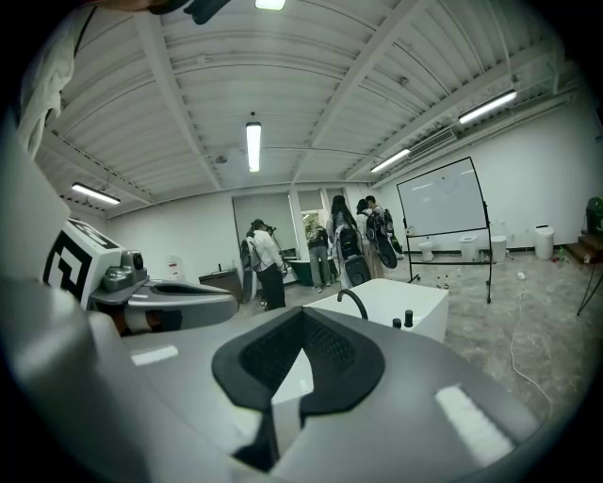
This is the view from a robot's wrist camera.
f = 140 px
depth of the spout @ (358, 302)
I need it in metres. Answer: It's roughly 0.495 m from the lens.
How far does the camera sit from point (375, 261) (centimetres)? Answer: Estimated at 188.8 cm.
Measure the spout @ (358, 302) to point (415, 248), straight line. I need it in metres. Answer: approx 4.273 m
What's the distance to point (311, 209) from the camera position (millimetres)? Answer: Its depth is about 3971 mm.
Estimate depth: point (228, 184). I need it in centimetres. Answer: About 304.3 cm.
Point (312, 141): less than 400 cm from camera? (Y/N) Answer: Y
